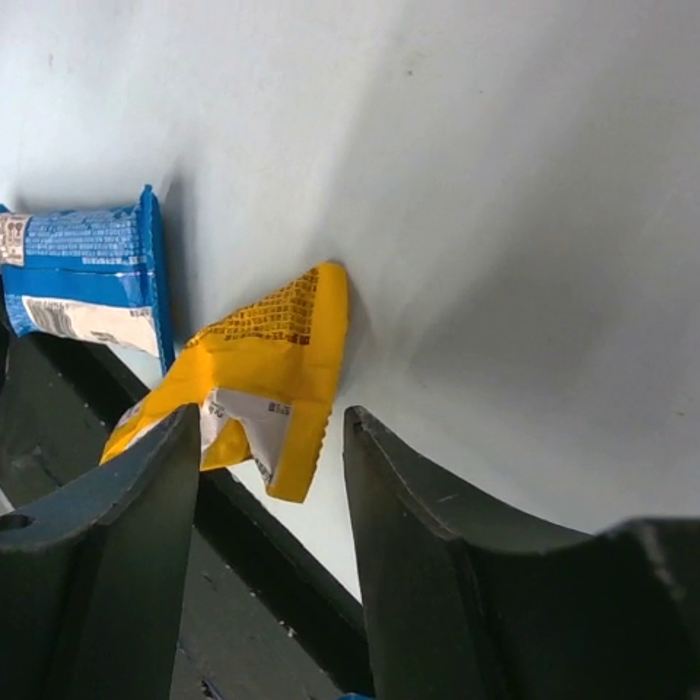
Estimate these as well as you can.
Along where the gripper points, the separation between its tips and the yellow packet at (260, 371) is 0.5 in.
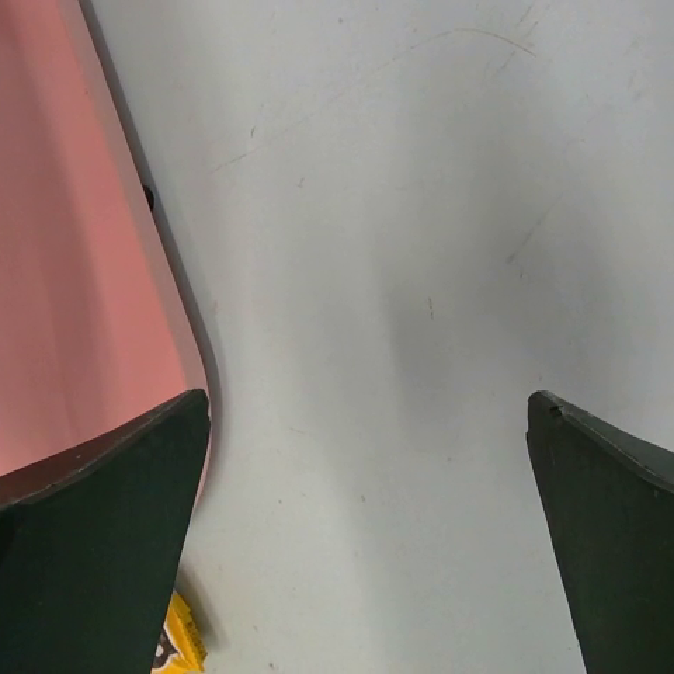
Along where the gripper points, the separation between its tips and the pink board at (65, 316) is 4.6 in.
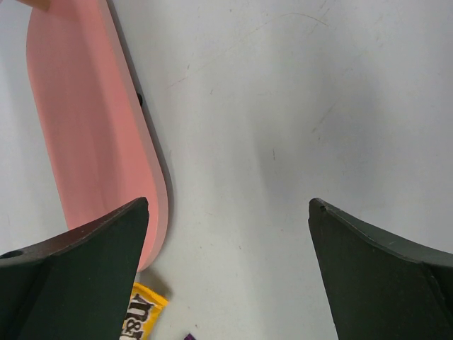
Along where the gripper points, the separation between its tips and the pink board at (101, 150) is 5.4 in.
